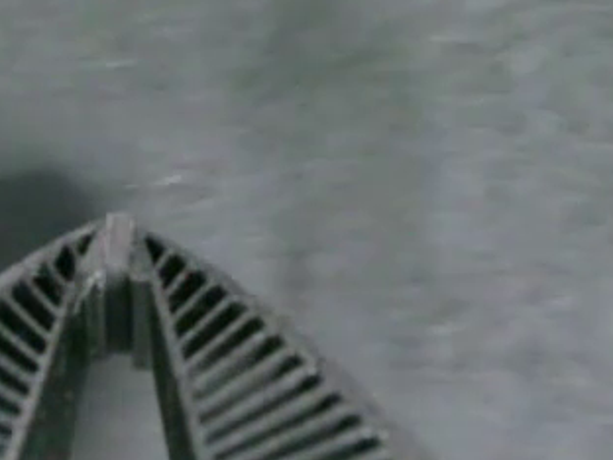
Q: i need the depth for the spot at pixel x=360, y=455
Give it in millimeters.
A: around 91mm
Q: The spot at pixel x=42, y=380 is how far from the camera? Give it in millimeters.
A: around 97mm
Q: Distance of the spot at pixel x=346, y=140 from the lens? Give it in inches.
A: around 5.4in
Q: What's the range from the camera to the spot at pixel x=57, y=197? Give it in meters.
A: around 0.135m
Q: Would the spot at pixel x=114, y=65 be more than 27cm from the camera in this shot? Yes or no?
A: no
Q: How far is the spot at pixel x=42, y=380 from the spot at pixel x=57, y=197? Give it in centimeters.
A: around 4.5cm
